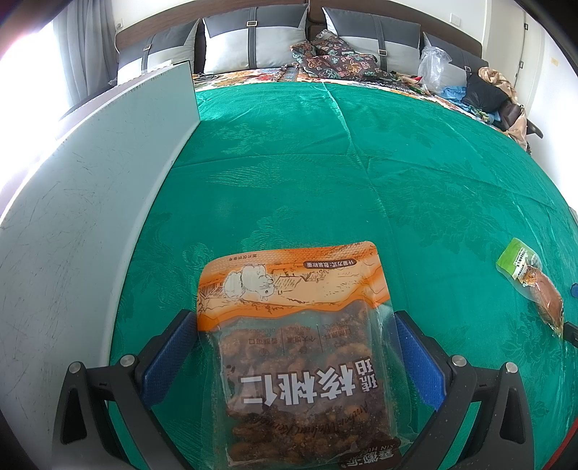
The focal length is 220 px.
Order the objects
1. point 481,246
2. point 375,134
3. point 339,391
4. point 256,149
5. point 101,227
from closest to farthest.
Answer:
point 339,391, point 101,227, point 481,246, point 256,149, point 375,134

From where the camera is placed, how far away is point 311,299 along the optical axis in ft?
0.36

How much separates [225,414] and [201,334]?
0.04 m

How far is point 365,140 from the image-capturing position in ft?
0.73

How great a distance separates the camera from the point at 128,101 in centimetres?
10.4

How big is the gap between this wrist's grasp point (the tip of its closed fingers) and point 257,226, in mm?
56

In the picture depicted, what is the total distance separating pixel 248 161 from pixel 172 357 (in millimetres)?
171

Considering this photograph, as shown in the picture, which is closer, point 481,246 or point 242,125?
point 481,246

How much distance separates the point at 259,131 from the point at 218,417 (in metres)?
0.26

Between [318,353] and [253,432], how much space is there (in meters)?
0.05

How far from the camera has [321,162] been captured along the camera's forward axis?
0.19 m

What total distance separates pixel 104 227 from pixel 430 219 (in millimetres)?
238

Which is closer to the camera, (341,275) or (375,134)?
(341,275)

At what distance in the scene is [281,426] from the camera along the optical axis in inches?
2.69

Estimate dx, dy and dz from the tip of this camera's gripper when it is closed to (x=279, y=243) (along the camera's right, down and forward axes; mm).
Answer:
(-8, -37, 7)

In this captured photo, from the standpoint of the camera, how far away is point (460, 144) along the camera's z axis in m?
0.26

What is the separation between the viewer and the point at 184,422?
7.5 cm

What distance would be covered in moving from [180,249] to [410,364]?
149mm

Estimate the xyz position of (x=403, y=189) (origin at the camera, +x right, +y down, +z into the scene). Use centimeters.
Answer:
(9.8, -5.1, 17.3)

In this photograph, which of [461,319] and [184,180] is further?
[184,180]

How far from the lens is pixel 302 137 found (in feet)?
0.72

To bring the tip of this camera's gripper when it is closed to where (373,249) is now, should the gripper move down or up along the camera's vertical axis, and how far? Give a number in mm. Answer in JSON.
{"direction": "up", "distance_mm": 33}

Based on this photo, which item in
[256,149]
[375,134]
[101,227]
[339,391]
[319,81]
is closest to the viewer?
[339,391]

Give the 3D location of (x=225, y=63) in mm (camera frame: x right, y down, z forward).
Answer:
(-340, -943, 809)

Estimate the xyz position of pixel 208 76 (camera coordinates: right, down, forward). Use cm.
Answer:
(-41.6, -85.3, 80.6)

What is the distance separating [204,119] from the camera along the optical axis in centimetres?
26.7

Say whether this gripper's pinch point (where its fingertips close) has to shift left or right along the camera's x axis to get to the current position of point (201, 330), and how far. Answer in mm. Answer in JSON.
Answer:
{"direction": "left", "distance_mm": 46}
